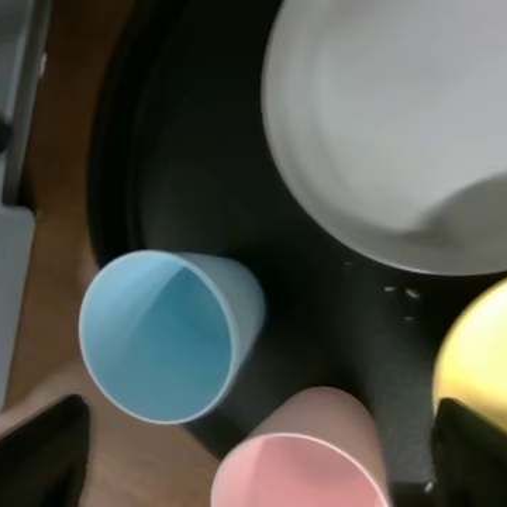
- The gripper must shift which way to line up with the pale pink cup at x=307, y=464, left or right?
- right
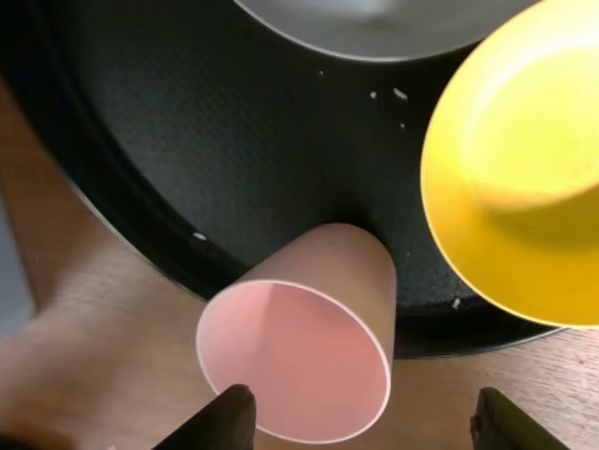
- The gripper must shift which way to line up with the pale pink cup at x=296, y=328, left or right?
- left
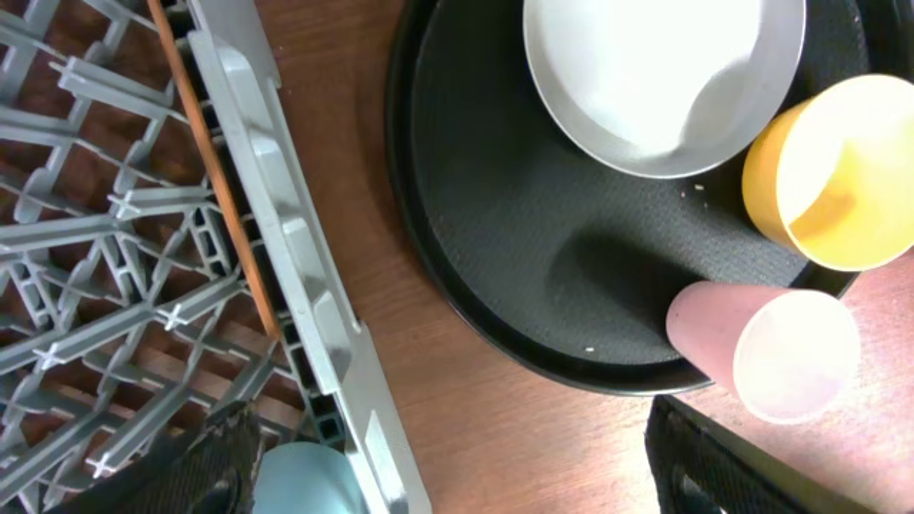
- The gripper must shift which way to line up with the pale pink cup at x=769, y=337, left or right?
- right
